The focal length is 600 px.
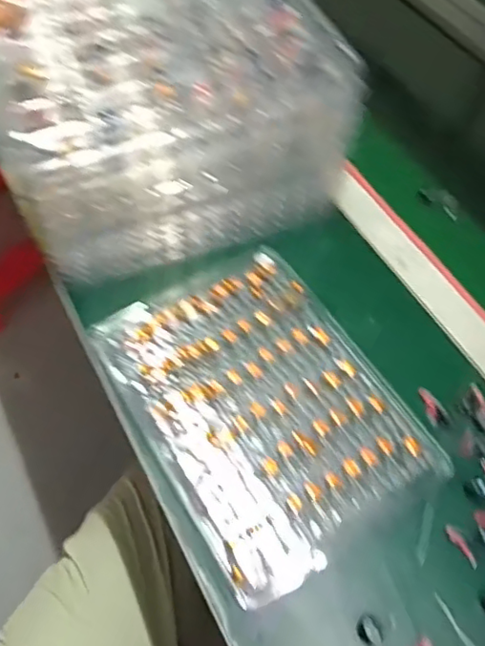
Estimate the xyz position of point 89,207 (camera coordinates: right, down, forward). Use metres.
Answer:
(-0.132, -0.100, 0.512)

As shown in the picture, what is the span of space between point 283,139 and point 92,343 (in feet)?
0.81

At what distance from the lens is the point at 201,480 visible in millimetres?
478

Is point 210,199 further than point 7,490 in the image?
No

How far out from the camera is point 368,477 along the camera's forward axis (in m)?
0.47

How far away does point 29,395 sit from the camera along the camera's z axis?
53.26 inches

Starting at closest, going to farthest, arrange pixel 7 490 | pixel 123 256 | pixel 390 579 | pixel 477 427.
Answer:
1. pixel 390 579
2. pixel 477 427
3. pixel 123 256
4. pixel 7 490

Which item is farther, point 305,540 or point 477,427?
point 477,427

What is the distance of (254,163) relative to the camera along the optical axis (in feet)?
1.79

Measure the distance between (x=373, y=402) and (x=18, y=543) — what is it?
3.266 ft

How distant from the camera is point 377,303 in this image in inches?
23.59

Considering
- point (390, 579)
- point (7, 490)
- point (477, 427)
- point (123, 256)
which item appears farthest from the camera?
point (7, 490)

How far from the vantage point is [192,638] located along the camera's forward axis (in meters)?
0.62

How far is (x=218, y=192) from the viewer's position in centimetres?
55.7

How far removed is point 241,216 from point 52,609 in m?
0.44

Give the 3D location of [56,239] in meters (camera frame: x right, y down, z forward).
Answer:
(-0.163, -0.074, 0.521)

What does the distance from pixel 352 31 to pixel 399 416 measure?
109.1cm

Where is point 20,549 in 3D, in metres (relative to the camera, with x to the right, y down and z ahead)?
(-0.454, 0.462, 1.224)

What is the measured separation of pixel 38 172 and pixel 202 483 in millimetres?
279

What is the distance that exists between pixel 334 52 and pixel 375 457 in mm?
348

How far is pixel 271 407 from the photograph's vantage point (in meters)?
0.51

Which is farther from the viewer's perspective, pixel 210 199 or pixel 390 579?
pixel 210 199

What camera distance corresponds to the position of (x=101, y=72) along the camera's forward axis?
0.50 metres
